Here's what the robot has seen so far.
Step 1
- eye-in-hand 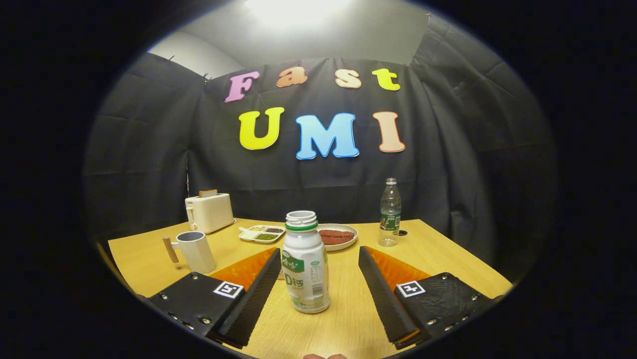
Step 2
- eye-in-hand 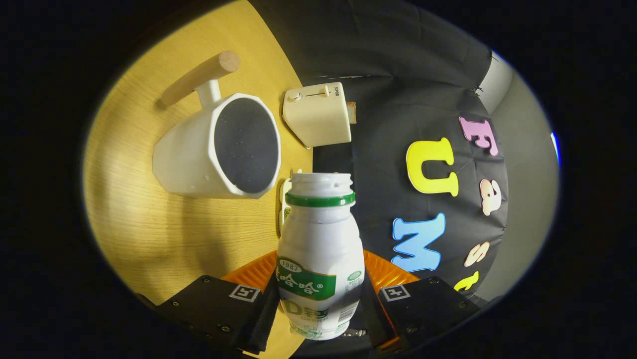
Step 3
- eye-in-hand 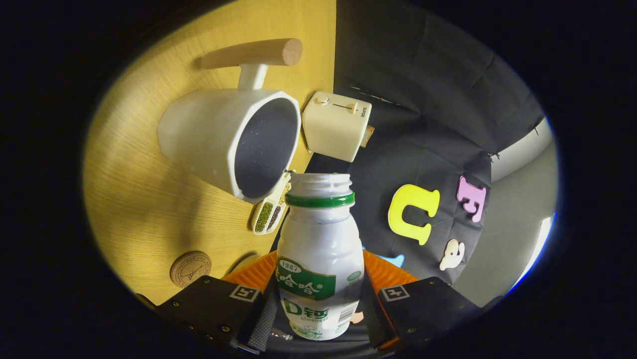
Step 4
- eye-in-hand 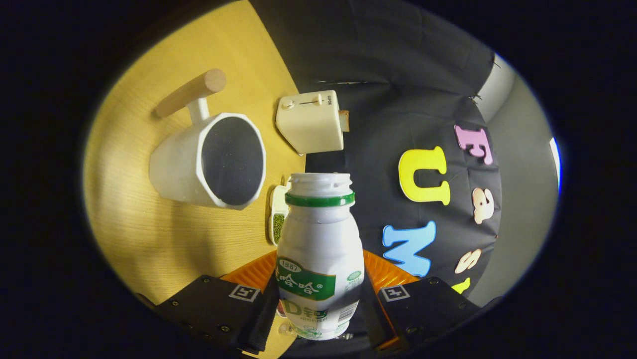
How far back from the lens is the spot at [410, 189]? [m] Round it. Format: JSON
{"answer_m": 0.71}
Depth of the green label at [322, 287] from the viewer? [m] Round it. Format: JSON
{"answer_m": 0.08}
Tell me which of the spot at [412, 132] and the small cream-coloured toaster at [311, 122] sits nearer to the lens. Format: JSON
{"answer": "small cream-coloured toaster at [311, 122]"}
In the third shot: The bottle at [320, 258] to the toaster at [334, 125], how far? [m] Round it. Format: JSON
{"answer_m": 0.40}
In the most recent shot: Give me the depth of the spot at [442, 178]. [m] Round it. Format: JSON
{"answer_m": 0.70}
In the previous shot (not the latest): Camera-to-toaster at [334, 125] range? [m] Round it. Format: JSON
{"answer_m": 0.40}
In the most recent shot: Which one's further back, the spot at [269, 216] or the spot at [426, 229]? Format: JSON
{"answer": "spot at [426, 229]"}
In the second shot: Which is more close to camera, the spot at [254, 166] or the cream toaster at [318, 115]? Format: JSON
{"answer": "spot at [254, 166]"}
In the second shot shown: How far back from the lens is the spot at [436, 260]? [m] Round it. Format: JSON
{"answer_m": 0.59}
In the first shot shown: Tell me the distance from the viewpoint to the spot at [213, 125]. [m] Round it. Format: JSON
{"answer_m": 0.96}
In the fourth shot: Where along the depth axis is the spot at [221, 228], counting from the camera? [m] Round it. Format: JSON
{"answer_m": 0.22}
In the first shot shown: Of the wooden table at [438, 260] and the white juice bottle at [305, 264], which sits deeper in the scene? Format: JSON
{"answer": "wooden table"}
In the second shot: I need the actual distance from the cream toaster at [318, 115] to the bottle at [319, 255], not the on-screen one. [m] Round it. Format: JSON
{"answer_m": 0.41}
